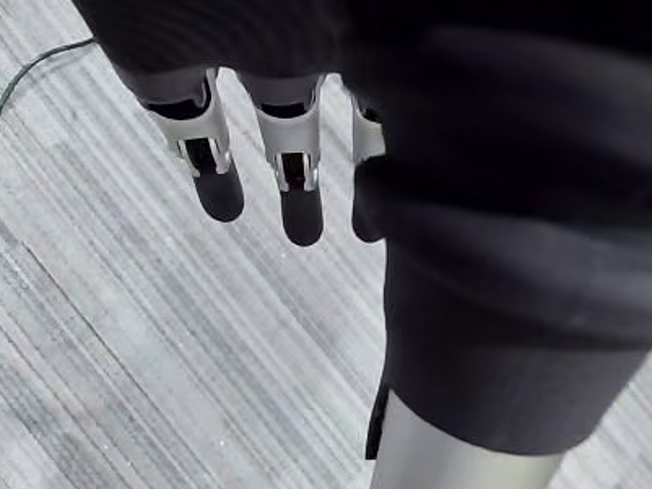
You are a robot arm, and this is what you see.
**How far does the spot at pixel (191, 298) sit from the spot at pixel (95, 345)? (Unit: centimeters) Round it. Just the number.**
11

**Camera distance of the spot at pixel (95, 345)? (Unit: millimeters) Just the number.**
577

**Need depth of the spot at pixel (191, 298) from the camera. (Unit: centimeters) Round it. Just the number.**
61

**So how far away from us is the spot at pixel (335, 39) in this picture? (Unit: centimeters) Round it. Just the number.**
7

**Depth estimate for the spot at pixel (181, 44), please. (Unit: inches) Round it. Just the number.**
4

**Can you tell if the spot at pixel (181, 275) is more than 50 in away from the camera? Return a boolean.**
False

